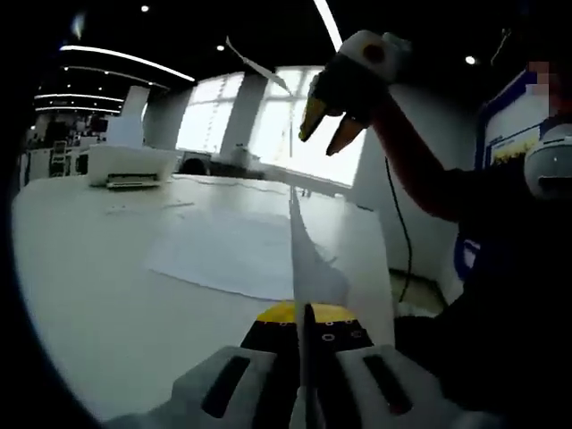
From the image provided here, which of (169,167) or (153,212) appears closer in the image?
(153,212)

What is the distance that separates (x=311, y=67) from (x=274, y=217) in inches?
118.50

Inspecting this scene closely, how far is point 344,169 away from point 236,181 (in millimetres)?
1559

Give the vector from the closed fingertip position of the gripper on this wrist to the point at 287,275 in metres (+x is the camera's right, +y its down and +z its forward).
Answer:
(-0.019, 0.047, 0.170)

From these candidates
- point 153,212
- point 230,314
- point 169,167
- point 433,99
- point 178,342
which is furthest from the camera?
point 433,99

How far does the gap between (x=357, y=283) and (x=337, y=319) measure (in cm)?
25.3

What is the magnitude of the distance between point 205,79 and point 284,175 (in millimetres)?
3364

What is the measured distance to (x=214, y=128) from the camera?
3.150 metres

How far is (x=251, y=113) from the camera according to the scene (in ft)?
9.207

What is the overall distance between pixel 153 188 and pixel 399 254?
8.351 ft

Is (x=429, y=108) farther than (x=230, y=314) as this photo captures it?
Yes

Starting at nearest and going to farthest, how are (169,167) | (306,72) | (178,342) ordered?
1. (178,342)
2. (169,167)
3. (306,72)

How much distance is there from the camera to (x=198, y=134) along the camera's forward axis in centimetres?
331.7

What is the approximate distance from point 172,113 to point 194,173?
3.237 meters

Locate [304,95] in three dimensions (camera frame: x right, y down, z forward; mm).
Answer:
(52, -1867, 2494)

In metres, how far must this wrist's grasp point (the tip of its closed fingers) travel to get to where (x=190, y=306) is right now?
0.137

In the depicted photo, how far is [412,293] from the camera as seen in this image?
170.8 cm

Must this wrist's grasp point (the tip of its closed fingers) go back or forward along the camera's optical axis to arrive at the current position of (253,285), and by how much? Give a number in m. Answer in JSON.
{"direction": "forward", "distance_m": 0.120}

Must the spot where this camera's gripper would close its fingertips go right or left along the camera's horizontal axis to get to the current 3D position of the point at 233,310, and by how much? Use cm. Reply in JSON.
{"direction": "left", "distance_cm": 7.4}

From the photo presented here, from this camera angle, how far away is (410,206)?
6.819 ft

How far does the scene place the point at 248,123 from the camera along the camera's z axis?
2.838 meters

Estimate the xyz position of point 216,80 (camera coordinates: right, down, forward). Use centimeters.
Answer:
(-186.4, -298.3, 306.9)

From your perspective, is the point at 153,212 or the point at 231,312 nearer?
the point at 231,312

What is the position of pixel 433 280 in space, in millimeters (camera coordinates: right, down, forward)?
(1807, 876, 1984)

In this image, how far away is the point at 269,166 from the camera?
276.2 cm

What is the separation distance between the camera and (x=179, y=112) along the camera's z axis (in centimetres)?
353.7

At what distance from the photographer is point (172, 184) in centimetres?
72.2
